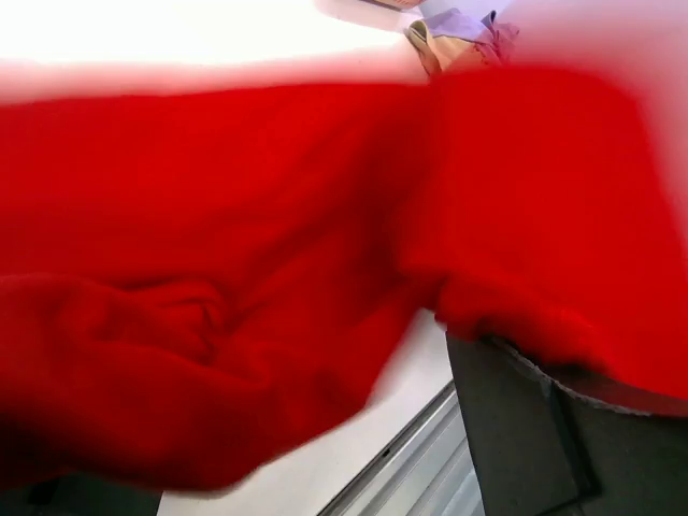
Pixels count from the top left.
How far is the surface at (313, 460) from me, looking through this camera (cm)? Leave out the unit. 28.4
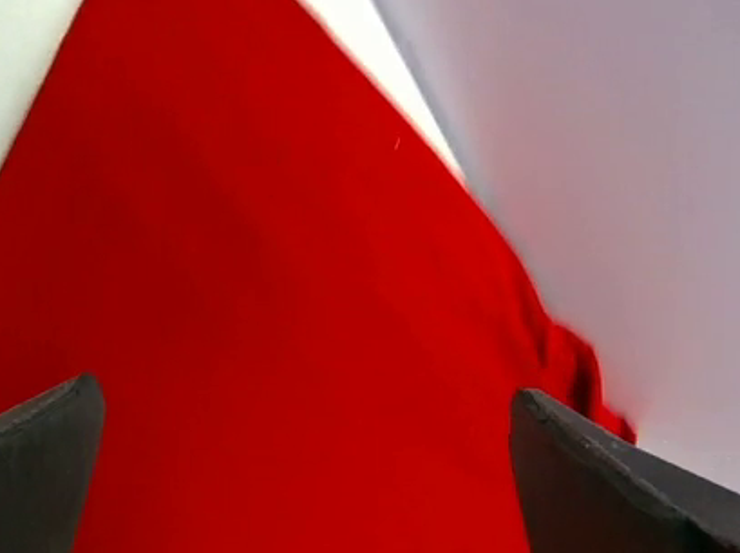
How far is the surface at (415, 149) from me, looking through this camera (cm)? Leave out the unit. 45.7
